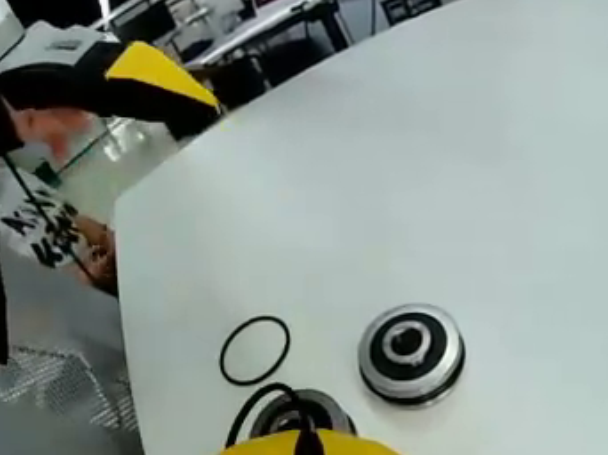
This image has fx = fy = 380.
pixel <548, 447> depth estimate	4 inches.
distance camera to pixel <290, 39>	95 inches.
lens-to-pixel <475, 406> distance	5 inches.
camera range to pixel <496, 91>	12 inches.
pixel <185, 399> depth estimate	7 inches.
pixel <303, 171> minus pixel <472, 239> depth	5 inches.
Euclidean pixel <475, 406>–pixel <185, 399>	6 inches.
